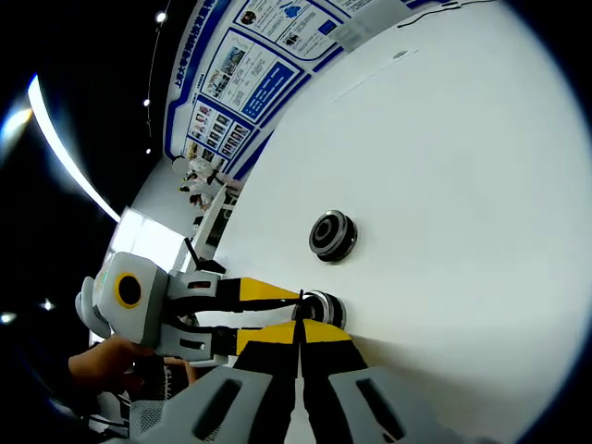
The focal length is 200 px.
Measured from the camera, the closer of pixel (257, 89) and pixel (327, 303) is pixel (327, 303).
Pixel (327, 303) and pixel (277, 67) are 246 cm apart.
The distance between the lens and pixel (402, 272) is 11 cm.
The distance from pixel (450, 172) to pixel (402, 272) is 8 cm.
